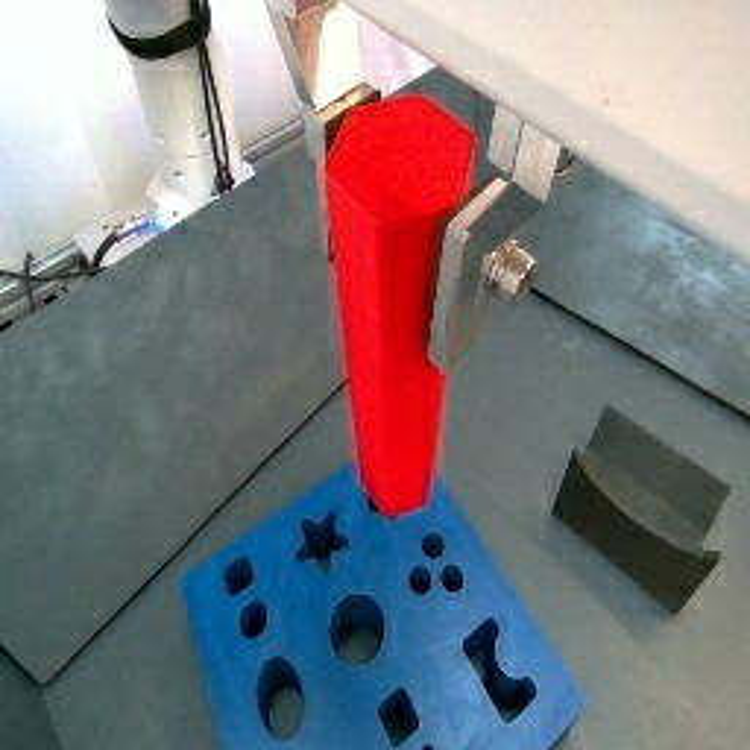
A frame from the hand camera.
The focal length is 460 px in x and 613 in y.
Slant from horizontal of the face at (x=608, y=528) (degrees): 90 degrees
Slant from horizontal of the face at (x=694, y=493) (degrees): 50 degrees
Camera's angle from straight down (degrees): 46 degrees
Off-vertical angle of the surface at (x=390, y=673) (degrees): 90 degrees
